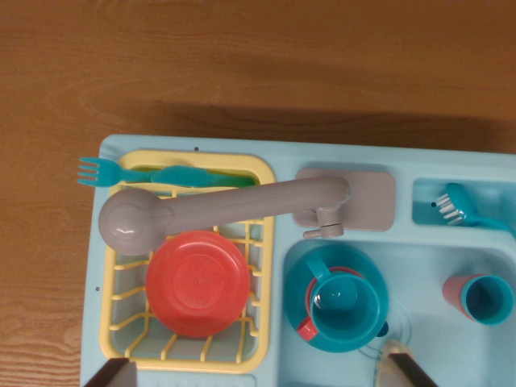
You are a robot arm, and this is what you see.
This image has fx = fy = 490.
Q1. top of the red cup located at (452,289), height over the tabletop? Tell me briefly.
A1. Its top is 0.088 m up.

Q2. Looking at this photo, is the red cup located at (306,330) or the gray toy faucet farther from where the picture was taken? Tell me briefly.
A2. The red cup, it's more distant.

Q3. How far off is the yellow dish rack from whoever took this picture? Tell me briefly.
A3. That's 0.437 m.

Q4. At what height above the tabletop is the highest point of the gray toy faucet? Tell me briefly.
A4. It reaches 0.296 m.

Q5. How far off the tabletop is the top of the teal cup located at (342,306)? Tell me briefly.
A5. It reaches 0.113 m.

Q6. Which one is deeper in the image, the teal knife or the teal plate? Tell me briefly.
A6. The teal plate is deeper.

